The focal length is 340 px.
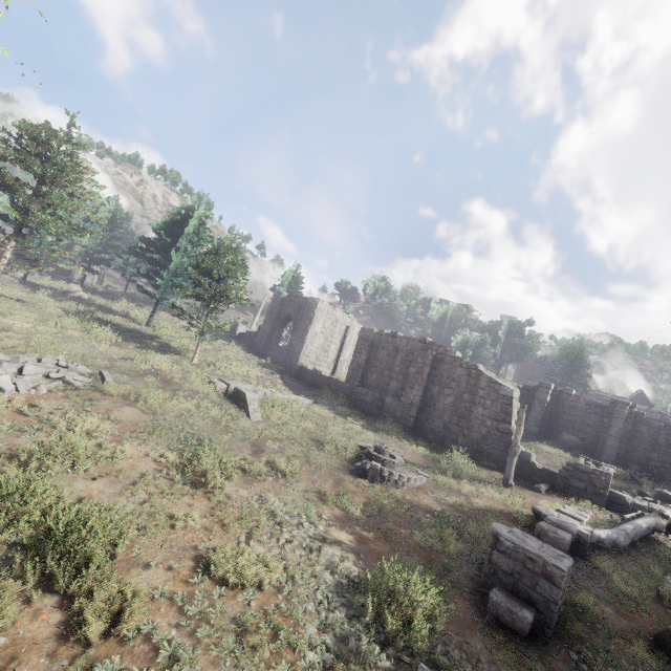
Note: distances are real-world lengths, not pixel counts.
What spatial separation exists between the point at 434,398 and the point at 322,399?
24.2ft

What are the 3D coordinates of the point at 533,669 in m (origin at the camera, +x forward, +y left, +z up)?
(6.07, -3.58, -6.05)

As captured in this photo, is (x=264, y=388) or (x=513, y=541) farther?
(x=264, y=388)

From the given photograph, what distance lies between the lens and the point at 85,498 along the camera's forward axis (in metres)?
7.34

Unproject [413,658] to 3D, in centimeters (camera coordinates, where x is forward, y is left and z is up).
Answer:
(605, -141, -583)

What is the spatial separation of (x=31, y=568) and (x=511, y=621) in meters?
8.80

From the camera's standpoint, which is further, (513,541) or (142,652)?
(513,541)

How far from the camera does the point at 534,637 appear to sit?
6.85m

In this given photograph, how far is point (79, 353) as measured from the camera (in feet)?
49.9

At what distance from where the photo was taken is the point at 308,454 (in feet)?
44.7

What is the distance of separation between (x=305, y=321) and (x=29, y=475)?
22048 millimetres

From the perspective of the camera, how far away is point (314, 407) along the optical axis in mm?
20469

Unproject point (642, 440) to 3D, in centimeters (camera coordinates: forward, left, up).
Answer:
(2081, -1902, -654)

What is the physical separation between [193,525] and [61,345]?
12800mm

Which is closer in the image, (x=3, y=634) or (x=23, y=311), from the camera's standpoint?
(x=3, y=634)

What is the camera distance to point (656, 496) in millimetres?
14867

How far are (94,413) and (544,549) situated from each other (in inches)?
512

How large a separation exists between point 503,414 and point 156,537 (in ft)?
54.3

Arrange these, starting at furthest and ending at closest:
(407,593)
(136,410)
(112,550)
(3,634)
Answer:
(136,410)
(407,593)
(112,550)
(3,634)

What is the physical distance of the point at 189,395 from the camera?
48.9 feet

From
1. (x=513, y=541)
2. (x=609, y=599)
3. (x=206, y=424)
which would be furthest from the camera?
(x=206, y=424)

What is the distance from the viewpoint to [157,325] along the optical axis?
28.1 meters

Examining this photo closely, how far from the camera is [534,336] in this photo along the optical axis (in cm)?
5647
